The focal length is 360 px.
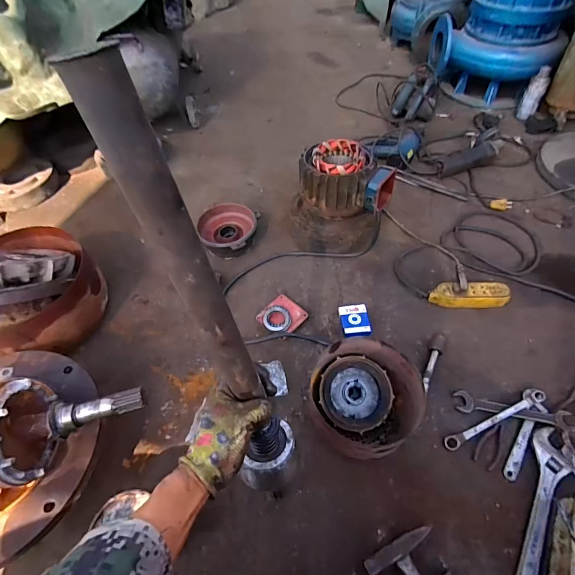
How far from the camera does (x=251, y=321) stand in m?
0.894

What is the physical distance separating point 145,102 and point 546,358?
1.410 meters

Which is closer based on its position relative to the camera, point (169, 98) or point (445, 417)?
point (445, 417)

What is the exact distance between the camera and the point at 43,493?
578 millimetres

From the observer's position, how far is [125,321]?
0.926 meters

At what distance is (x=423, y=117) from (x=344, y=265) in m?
0.791

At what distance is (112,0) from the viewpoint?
106.8 centimetres

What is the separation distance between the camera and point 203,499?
382mm

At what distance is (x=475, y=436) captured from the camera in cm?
69.4

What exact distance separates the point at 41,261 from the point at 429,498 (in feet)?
3.003

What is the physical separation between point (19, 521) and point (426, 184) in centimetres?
128.1

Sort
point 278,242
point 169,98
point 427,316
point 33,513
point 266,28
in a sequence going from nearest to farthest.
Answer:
point 33,513 → point 427,316 → point 278,242 → point 169,98 → point 266,28

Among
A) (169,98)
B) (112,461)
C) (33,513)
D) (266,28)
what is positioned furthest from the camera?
(266,28)

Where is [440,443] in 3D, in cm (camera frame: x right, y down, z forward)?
(29.9, 30.6, 69.9)

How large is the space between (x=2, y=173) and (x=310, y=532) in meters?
1.407

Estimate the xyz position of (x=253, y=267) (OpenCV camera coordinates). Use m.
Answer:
(-0.097, -0.057, 1.003)

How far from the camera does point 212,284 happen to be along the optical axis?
0.324 m

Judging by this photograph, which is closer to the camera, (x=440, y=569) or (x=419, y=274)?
(x=440, y=569)

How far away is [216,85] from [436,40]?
3.267ft

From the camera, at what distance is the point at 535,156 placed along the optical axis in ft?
4.020

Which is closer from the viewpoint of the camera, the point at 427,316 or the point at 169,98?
the point at 427,316

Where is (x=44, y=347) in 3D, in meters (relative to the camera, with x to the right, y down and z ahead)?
(-0.536, 0.134, 0.789)

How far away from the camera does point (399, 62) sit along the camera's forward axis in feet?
5.786
